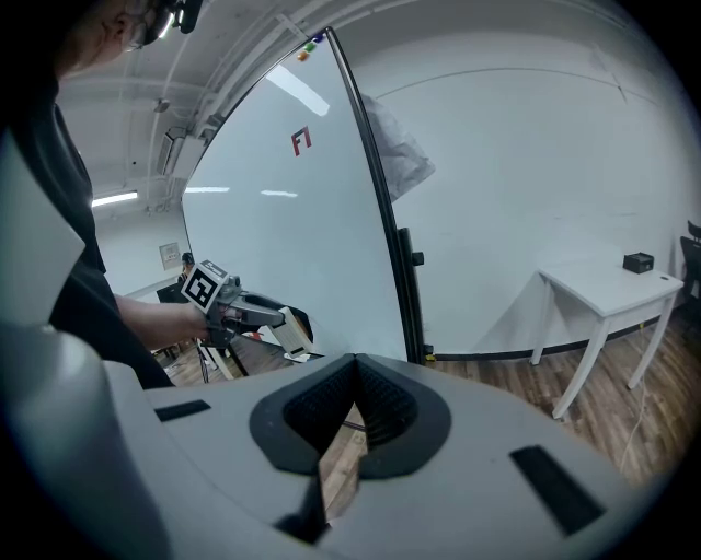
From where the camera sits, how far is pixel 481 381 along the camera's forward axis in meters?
0.949

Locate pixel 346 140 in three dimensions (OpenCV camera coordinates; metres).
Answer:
(-0.013, -0.260, 0.263)

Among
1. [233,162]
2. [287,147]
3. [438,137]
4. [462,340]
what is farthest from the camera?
[462,340]

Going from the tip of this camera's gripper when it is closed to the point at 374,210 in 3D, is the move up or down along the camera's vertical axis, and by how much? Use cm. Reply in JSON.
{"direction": "up", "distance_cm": 17.4}

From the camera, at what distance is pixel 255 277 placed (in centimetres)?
51.1

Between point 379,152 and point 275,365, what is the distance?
2231 millimetres

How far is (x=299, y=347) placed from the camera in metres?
0.331

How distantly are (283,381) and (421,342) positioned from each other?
321 mm

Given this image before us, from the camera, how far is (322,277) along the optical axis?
0.385 metres

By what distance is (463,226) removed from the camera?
3.072 ft

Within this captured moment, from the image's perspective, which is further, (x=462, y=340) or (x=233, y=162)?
(x=462, y=340)

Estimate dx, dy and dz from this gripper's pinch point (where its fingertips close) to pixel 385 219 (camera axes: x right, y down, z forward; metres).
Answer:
(0.063, -0.155, 0.176)

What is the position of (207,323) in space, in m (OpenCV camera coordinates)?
(-0.263, 0.084, 0.236)

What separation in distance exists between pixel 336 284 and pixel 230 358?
2.780 metres

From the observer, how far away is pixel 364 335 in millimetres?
385

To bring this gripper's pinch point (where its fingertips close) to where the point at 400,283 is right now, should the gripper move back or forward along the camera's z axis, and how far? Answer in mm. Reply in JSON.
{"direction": "forward", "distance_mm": 199}

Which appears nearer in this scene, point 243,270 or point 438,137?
point 243,270

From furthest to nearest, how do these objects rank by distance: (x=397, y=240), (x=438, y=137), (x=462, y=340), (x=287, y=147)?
1. (x=462, y=340)
2. (x=438, y=137)
3. (x=287, y=147)
4. (x=397, y=240)

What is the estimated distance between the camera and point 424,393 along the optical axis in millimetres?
61

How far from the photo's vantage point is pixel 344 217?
31.6 centimetres

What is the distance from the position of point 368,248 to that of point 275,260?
278 millimetres

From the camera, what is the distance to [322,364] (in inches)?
3.57

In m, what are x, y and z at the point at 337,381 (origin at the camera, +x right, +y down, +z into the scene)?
(-0.009, 0.058, 0.083)

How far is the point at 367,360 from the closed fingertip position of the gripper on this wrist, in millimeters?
19

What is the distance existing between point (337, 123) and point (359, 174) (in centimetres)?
12.4

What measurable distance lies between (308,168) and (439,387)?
40.3cm
